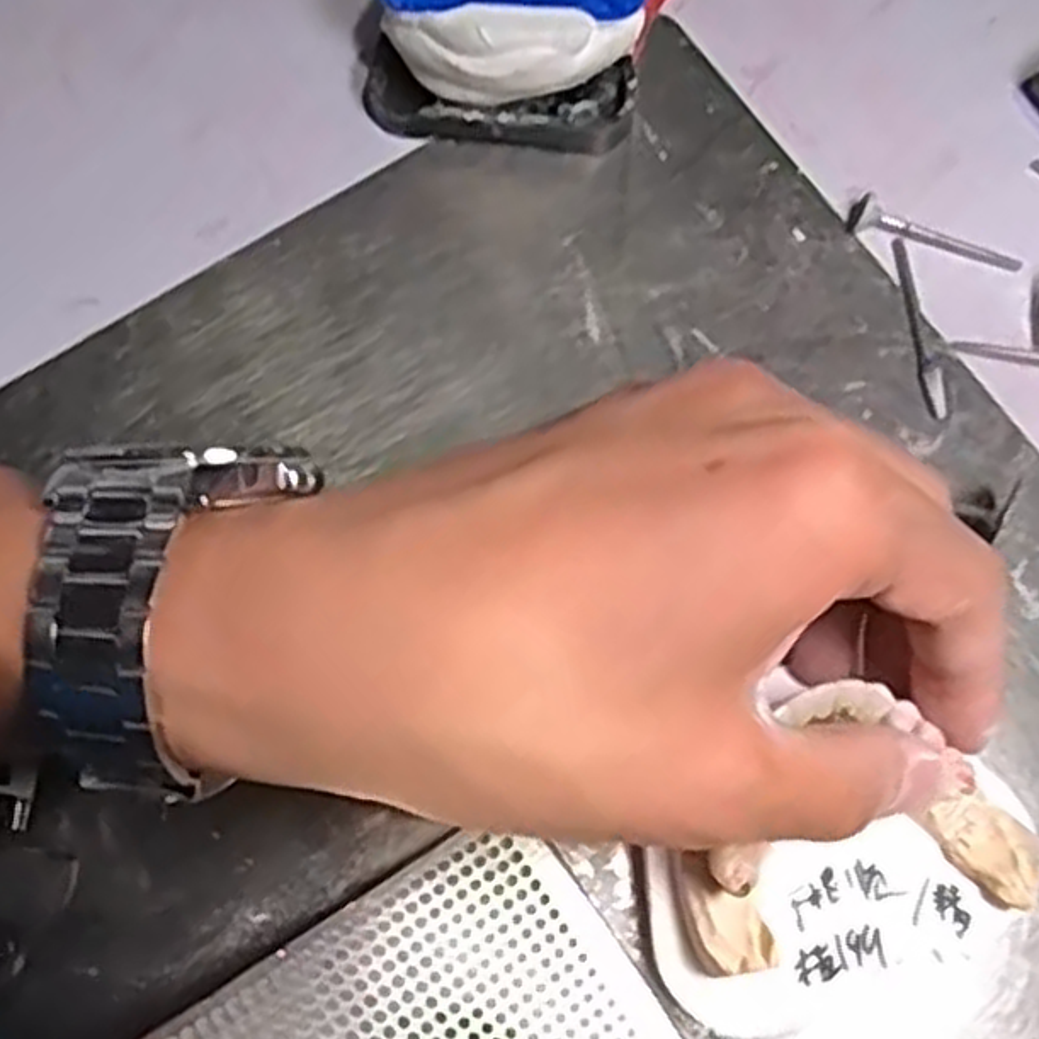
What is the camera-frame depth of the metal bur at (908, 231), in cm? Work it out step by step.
Edge pixels: (852, 202), (1011, 273)
True size across the view ≈ 4.3 cm
Apparent size = √((1011 - 852)² + (273 - 202)²) = 174 px
Focal length ≈ 1100 px
Depth = focal length × true size / apparent size = 1100 × 4.3 / 174 = 27.2 cm
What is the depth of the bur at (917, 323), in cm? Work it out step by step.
Edge pixels: (903, 238), (941, 423)
True size across the view ≈ 4.6 cm
Apparent size = √((941 - 903)² + (423 - 238)²) = 189 px
Depth = focal length × true size / apparent size = 1100 × 4.6 / 189 = 26.8 cm
